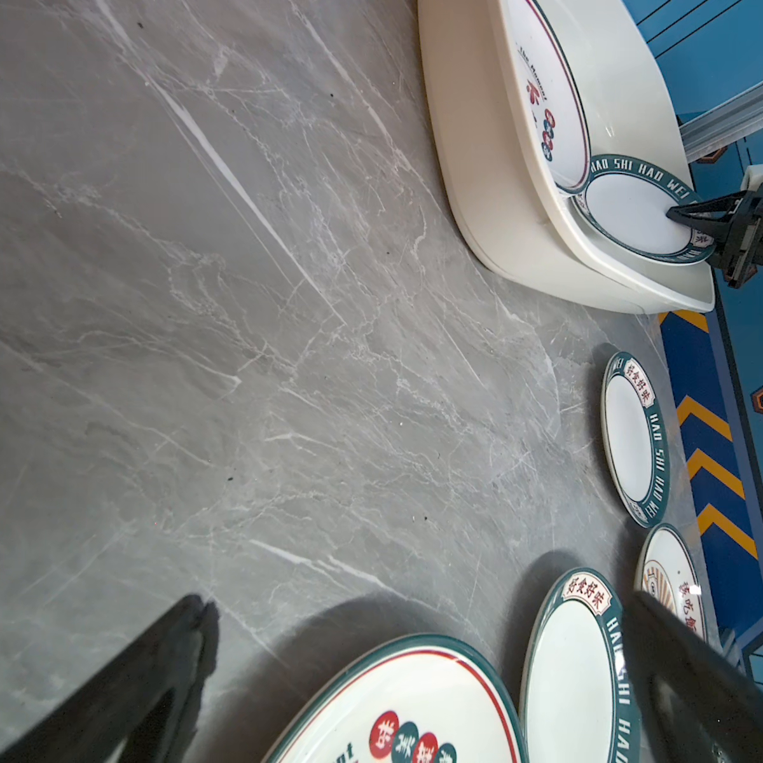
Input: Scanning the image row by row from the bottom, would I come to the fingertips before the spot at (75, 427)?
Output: yes
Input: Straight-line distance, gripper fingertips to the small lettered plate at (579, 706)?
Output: 33.3 cm
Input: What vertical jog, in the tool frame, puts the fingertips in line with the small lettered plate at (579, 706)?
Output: down by 28.0 cm
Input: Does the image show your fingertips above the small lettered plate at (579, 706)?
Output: yes
